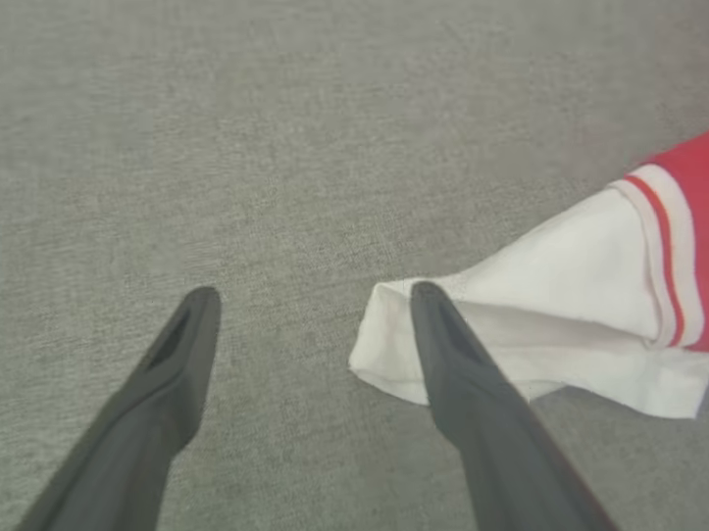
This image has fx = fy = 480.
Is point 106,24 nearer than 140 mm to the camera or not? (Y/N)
N
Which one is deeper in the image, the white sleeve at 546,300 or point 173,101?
Point 173,101 is further.
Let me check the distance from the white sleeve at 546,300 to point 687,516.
roughly 90 mm
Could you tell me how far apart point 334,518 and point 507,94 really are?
About 197 mm, straight-line.
